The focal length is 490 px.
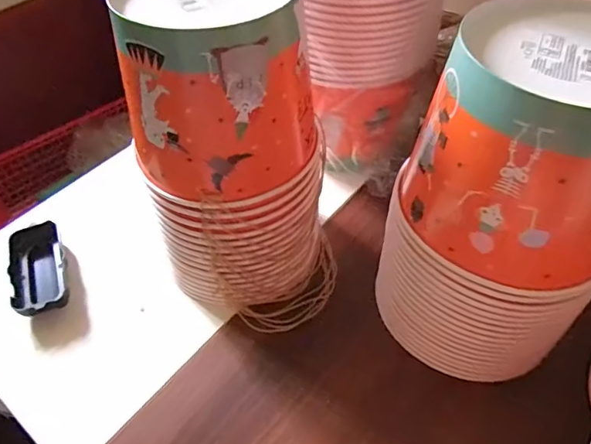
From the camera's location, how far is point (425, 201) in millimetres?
346

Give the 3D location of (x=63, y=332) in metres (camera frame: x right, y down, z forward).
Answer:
(-0.228, 0.108, 0.474)

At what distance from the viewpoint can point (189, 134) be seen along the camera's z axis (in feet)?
1.102

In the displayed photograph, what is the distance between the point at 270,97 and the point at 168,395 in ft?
0.878

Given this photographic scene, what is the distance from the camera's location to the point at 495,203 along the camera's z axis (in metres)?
0.299

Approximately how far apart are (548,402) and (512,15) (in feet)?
0.997

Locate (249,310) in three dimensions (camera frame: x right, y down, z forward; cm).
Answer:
(-4.5, 8.5, 47.5)

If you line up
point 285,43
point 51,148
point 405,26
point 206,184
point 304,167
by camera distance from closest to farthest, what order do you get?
point 285,43, point 206,184, point 304,167, point 405,26, point 51,148

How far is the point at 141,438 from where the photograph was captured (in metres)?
0.400

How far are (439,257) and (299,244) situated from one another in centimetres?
14.3

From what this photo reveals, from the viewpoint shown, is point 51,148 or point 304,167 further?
point 51,148

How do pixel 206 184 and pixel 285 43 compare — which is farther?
pixel 206 184

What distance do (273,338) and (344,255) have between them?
117 millimetres

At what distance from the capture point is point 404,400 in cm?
42.3

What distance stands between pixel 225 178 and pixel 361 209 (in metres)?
0.248

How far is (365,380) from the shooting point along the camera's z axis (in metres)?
0.437

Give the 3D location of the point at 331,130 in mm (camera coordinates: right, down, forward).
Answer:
(41, -105, 558)

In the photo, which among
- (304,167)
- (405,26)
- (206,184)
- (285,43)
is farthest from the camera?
(405,26)

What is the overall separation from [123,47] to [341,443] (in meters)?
0.343

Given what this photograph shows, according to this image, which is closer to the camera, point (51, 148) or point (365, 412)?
point (365, 412)

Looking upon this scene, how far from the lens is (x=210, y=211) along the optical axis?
0.375 m

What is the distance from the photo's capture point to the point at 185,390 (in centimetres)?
42.6

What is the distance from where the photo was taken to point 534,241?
0.301 meters
